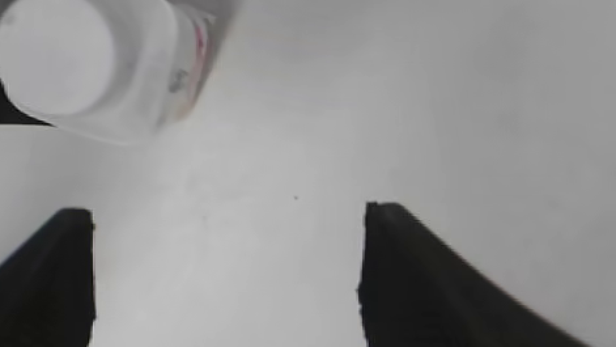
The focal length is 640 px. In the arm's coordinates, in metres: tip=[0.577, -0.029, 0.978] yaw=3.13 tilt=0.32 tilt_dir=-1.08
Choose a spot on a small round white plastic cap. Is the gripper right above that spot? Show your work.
Small round white plastic cap: at (55, 55)
Going straight down, the gripper lands at: (281, 115)
Error right in the picture ≈ -0.061 m
Error up in the picture ≈ 0.034 m
Picture right, in the arm's axes = (cos(yaw), sin(yaw)) = (cos(3.13), sin(3.13)) = (-1.000, 0.012)
Picture up, in the arm's axes = (-sin(yaw), cos(yaw)) = (-0.012, -1.000)
Move = error right · picture right + error up · picture up = -0.061 · (-1.000, 0.012) + 0.034 · (-0.012, -1.000) = (0.061, -0.035) m
New position = tip + move = (0.577, -0.029) + (0.061, -0.035) = (0.638, -0.064) m
Distance to move = √(0.061² + (-0.035)²) = 0.070 m
Lined up (within 0.02 m)? 0.070 ≥ 0.02, so no
